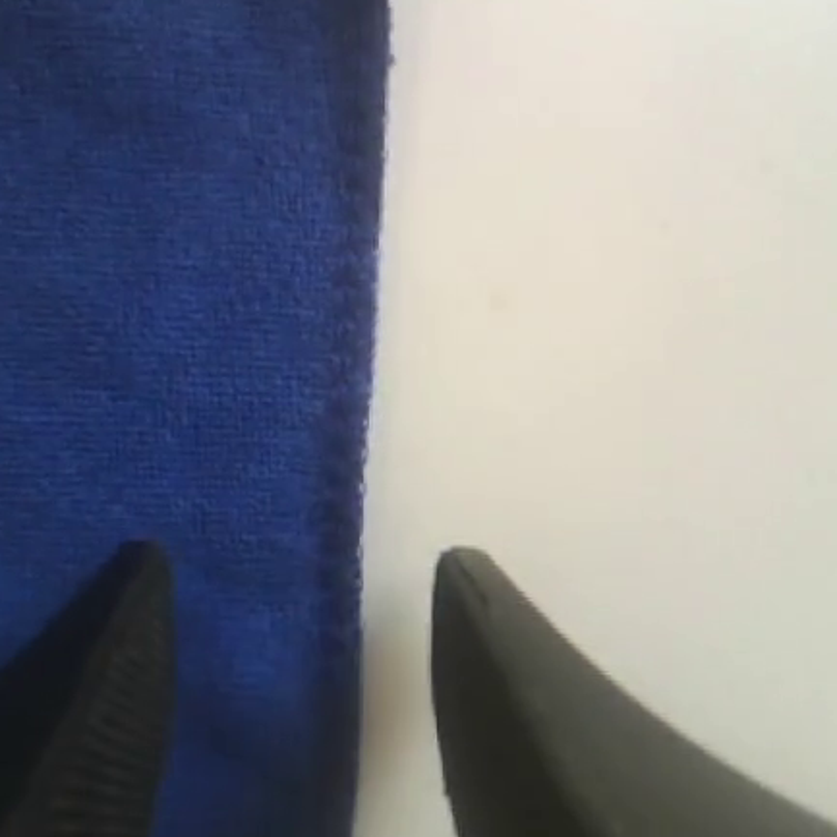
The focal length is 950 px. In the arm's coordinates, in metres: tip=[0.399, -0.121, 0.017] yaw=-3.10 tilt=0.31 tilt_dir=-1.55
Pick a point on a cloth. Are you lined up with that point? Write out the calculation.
Cloth: pixel (33, 203)
Spot straight below the gripper: (292, 596)
Gap right in the picture ~ -0.036 m
Gap up in the picture ~ 0.053 m
Picture right, in the arm's axes = (cos(yaw), sin(yaw)) = (cos(-3.10), sin(-3.10)) = (-0.999, -0.042)
Picture up, in the arm's axes = (-sin(yaw), cos(yaw)) = (0.042, -0.999)
Move = gap right * picture right + gap up * picture up = -0.036 * (-0.999, -0.042) + 0.053 * (0.042, -0.999) = (0.038, -0.051) m
Target = tip + move = (0.399, -0.121) + (0.038, -0.051) = (0.437, -0.172) m
Distance to move = sqrt(0.038**2 + (-0.051)**2) = 0.064 m
Lined up (within 0.02 m)? 0.064 >= 0.02, so no
